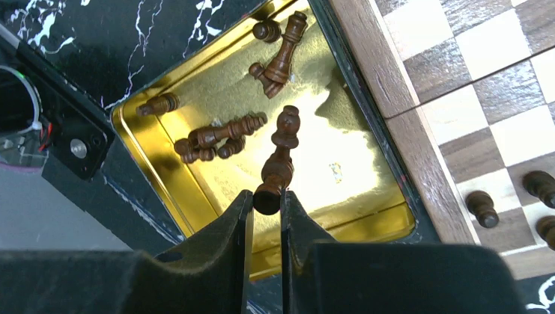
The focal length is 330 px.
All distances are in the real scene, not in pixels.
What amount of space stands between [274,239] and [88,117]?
212 mm

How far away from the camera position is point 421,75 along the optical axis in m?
0.195

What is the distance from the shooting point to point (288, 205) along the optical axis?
0.120 meters

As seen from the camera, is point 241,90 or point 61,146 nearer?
point 241,90

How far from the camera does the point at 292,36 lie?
22.0cm

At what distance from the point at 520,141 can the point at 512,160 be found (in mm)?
12

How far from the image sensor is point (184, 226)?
258 mm

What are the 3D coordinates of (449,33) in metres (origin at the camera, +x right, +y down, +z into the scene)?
(0.099, -0.071, 0.184)

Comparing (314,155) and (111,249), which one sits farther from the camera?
(111,249)

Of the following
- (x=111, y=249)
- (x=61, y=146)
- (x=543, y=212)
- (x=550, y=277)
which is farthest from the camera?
(x=111, y=249)

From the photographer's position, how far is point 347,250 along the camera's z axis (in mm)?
34

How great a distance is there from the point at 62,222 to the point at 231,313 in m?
0.395

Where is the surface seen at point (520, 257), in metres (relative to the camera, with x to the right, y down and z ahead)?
(0.165, 0.068, 0.214)

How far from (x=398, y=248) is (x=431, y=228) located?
244 millimetres

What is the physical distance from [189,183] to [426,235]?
0.202m

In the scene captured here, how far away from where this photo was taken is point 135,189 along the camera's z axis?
33.3cm

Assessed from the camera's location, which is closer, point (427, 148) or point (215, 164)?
point (427, 148)

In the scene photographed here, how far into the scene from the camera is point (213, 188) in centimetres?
29.5

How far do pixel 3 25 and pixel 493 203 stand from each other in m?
0.442

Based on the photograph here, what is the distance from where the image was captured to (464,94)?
0.192 m

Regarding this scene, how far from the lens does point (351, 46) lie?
20.2 centimetres

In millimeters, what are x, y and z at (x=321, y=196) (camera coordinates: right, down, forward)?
(36, 33, 267)

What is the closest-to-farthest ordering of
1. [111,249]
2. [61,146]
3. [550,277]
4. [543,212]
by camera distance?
[543,212]
[550,277]
[61,146]
[111,249]
